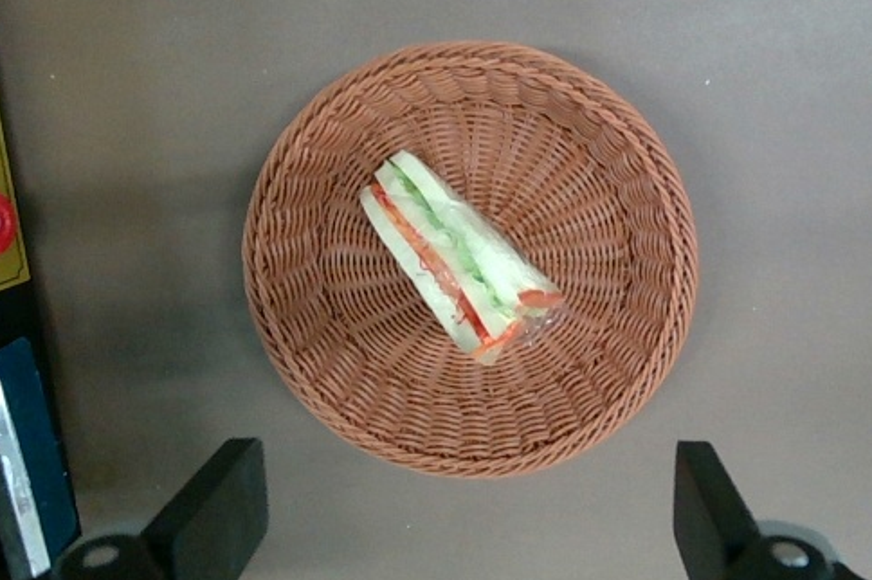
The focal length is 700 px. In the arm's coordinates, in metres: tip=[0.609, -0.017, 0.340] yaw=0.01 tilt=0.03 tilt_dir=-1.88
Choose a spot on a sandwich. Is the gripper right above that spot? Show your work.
Sandwich: at (460, 260)
Going straight down, the gripper lands at: (512, 209)
Offset right in the image ≈ -0.026 m
Offset up in the image ≈ -0.011 m
Image right, in the arm's axes = (cos(yaw), sin(yaw)) = (cos(0.01), sin(0.01)) = (1.000, 0.010)
Image up, in the arm's axes = (-sin(yaw), cos(yaw)) = (-0.010, 1.000)
Move = offset right × image right + offset up × image up = -0.026 × (1.000, 0.010) + (-0.011) × (-0.010, 1.000) = (-0.026, -0.011) m
Target = tip + move = (0.609, -0.017) + (-0.026, -0.011) = (0.583, -0.028) m
Distance to move = √((-0.026)² + (-0.011)²) = 0.028 m
Lined up (within 0.02 m)? 0.028 ≥ 0.02, so no
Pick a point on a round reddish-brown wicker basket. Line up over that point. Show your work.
Round reddish-brown wicker basket: at (307, 325)
Going straight down, the gripper lands at: (512, 209)
Offset right in the image ≈ -0.141 m
Offset up in the image ≈ -0.075 m
Image right, in the arm's axes = (cos(yaw), sin(yaw)) = (cos(0.01), sin(0.01)) = (1.000, 0.010)
Image up, in the arm's axes = (-sin(yaw), cos(yaw)) = (-0.010, 1.000)
Move = offset right × image right + offset up × image up = -0.141 × (1.000, 0.010) + (-0.075) × (-0.010, 1.000) = (-0.140, -0.076) m
Target = tip + move = (0.609, -0.017) + (-0.140, -0.076) = (0.469, -0.093) m
Distance to move = √((-0.140)² + (-0.076)²) = 0.159 m
Lined up before the move (within 0.02 m)? 0.159 ≥ 0.02, so no
